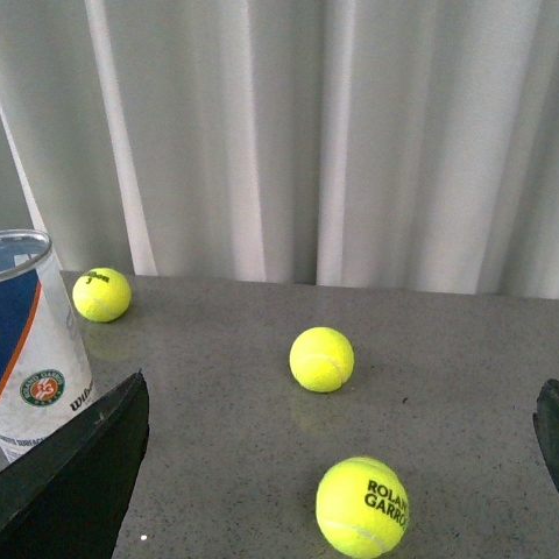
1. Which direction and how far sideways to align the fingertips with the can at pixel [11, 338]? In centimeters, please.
left: 18.8 cm
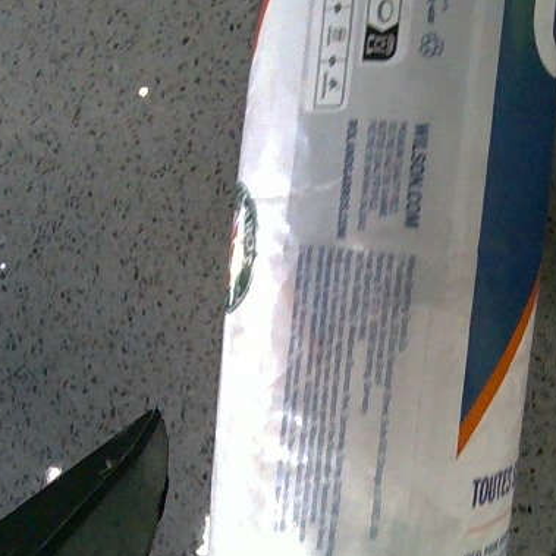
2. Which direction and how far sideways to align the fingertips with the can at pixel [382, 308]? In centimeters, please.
left: 0.2 cm
